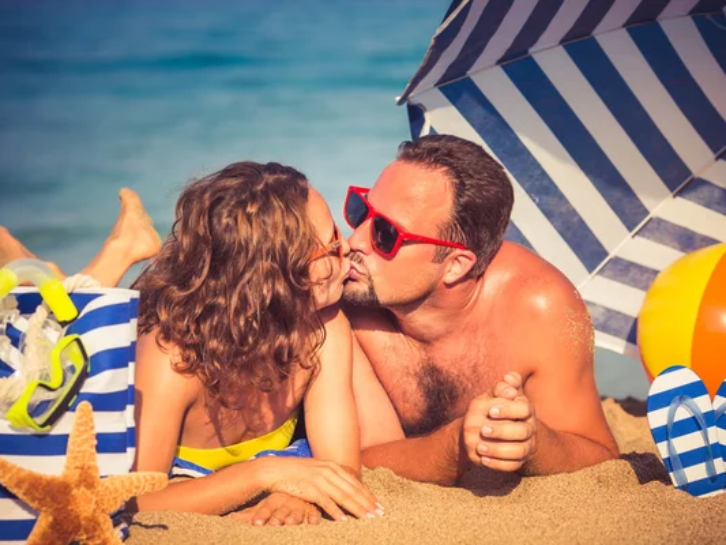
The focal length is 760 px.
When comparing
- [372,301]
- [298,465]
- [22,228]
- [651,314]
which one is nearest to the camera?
[298,465]

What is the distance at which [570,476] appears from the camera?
3.11 metres

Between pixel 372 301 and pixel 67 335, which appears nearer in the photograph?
pixel 67 335

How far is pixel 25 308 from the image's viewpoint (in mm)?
2340

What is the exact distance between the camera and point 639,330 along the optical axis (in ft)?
14.9

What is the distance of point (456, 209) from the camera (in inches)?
138

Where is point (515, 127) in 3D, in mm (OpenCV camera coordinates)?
(922, -877, 4612)

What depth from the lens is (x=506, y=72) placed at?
4.47 meters

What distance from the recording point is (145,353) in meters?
2.86

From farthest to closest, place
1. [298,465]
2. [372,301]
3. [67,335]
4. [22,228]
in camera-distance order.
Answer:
[22,228] → [372,301] → [298,465] → [67,335]

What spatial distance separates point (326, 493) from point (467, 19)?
2426mm

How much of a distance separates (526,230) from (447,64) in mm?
1184

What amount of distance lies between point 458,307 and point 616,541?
1.51 meters

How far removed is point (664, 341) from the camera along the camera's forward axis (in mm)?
4271

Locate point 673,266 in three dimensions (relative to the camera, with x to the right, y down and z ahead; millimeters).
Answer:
(1829, -36, 4489)

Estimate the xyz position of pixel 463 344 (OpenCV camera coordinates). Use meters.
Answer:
(0.48, 0.34, 3.66)

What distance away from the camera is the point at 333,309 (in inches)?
135

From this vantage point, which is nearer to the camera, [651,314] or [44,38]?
[651,314]

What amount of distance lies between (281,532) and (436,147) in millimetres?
1899

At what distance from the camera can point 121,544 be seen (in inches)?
88.0

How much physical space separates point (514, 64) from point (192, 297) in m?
2.57

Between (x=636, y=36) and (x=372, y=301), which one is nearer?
(x=372, y=301)

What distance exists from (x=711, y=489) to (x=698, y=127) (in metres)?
2.71
